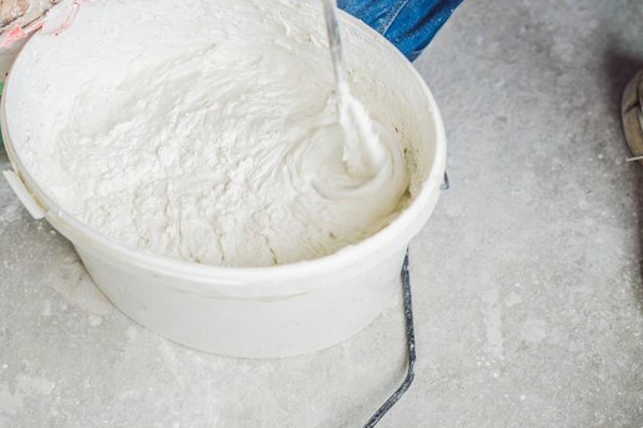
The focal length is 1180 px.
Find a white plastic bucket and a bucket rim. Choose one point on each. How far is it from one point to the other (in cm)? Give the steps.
White plastic bucket: at (249, 292), depth ≈ 87.6 cm
Bucket rim: at (262, 272), depth ≈ 86.5 cm
Offset in the image plane ≈ 1.9 cm
Depth offset = 87.6 − 86.5 = 1.1 cm
Distance = √(offset in the image plane² + depth offset²) = √(1.9² + 1.1²) = 2.2 cm
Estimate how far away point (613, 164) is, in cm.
117.6
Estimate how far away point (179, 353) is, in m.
1.02
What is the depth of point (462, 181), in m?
1.16
